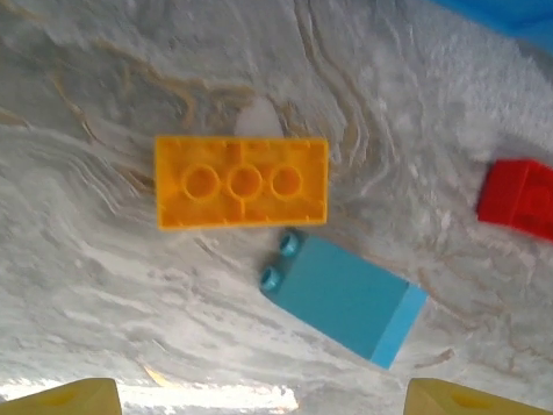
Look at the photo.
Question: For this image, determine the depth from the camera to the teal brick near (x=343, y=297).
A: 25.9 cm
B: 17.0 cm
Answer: B: 17.0 cm

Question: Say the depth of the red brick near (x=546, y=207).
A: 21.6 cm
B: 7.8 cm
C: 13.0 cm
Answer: A: 21.6 cm

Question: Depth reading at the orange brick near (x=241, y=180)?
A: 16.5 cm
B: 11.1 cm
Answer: A: 16.5 cm

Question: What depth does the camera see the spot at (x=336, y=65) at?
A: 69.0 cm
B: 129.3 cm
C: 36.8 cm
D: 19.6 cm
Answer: D: 19.6 cm

